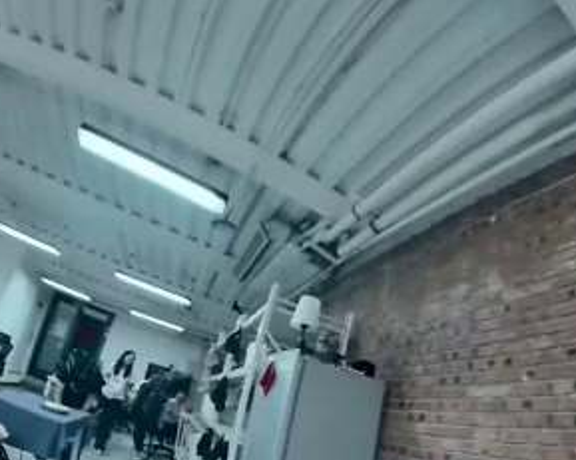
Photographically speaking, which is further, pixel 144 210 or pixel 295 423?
pixel 144 210

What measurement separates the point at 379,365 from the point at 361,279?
882mm

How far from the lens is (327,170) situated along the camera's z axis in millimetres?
2376

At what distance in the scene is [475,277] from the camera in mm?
1279

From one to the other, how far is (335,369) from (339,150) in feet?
4.912

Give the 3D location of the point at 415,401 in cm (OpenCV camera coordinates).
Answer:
(59.5, 83.8, 122.3)

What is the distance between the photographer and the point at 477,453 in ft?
2.547

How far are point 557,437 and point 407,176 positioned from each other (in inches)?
56.56

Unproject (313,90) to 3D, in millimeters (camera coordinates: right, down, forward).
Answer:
(122, -855, 1885)

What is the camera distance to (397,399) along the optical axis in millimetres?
1344

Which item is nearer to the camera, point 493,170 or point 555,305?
point 555,305

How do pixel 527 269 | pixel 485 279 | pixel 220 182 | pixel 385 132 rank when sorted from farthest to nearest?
pixel 220 182 > pixel 385 132 > pixel 485 279 > pixel 527 269

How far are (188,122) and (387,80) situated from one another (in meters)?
1.371

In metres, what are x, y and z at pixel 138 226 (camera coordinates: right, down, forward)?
(-1.890, -0.107, 3.987)

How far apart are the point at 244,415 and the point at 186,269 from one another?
3.487 m

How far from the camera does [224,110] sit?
2.239 meters

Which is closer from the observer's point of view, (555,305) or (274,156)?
(555,305)

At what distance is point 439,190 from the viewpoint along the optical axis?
1559 millimetres

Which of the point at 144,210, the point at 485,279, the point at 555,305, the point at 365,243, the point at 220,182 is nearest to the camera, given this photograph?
the point at 555,305

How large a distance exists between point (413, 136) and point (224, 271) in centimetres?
327.9

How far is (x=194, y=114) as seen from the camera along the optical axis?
2.286 metres

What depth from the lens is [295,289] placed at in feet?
11.059

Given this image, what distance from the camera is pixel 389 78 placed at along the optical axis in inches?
64.54
